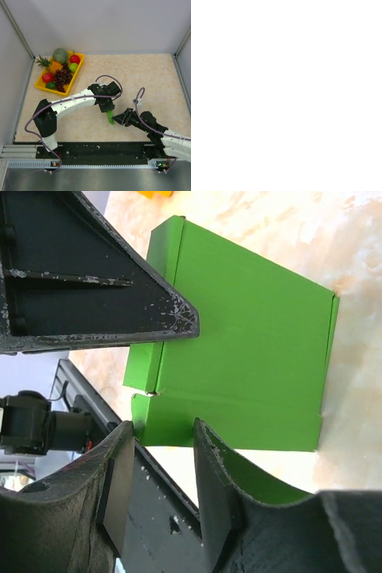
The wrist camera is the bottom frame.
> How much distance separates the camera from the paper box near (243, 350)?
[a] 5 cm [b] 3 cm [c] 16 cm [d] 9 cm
c
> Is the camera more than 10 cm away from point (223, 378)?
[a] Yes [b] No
a
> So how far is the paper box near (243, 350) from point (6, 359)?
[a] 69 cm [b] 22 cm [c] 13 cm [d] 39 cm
a
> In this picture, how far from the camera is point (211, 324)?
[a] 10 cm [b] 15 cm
b
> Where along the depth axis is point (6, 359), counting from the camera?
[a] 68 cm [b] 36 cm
a
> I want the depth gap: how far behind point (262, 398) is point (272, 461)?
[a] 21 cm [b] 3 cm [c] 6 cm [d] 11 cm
c
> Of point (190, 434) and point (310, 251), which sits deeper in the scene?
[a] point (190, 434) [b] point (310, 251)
b
